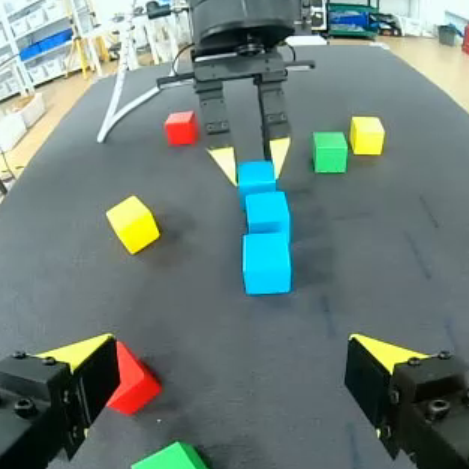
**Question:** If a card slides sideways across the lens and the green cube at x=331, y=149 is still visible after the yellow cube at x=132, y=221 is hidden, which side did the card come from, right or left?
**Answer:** left

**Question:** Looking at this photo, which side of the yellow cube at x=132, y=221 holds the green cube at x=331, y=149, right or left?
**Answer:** right

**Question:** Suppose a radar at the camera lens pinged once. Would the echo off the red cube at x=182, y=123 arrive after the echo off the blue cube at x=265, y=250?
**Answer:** yes

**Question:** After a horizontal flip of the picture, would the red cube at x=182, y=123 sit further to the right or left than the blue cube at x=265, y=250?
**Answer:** right

